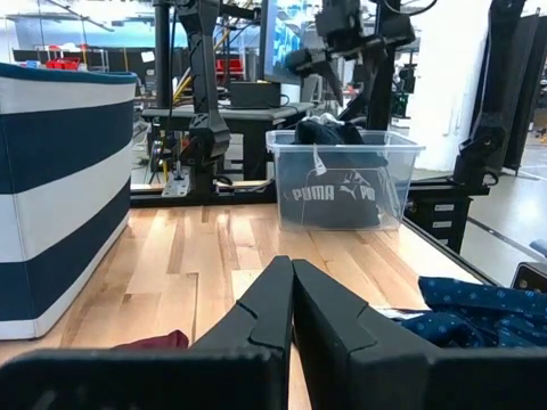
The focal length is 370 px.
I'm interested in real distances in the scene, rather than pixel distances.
Query: Work out how far point column 406, row 185 is from point column 480, row 344. Answer in a sentence.
Result: Point column 406, row 185 and point column 480, row 344 sit about 16.3 inches from each other.
Query: Measure the straight-line distance from point column 223, row 271 to point column 119, row 289. Answer in a sentence.
Result: As the crow flies, point column 223, row 271 to point column 119, row 289 is 6.1 inches.
Query: What's the distance to point column 223, row 271 from the camera position? Answer in a sentence.
Result: From the viewpoint of this photo, point column 223, row 271 is 22.5 inches away.
Query: Compute the depth of point column 480, row 344 in camera coordinates. Answer in a sentence.
Result: From the lens, point column 480, row 344 is about 13.9 inches away.
Query: Checking: how far is point column 262, row 123 from my camera right now? Answer in a sentence.
Result: Point column 262, row 123 appears at a camera distance of 51.8 inches.
Query: Estimate the camera's range to point column 119, row 289. Answer in a sentence.
Result: From where the picture was taken, point column 119, row 289 is about 20.0 inches away.
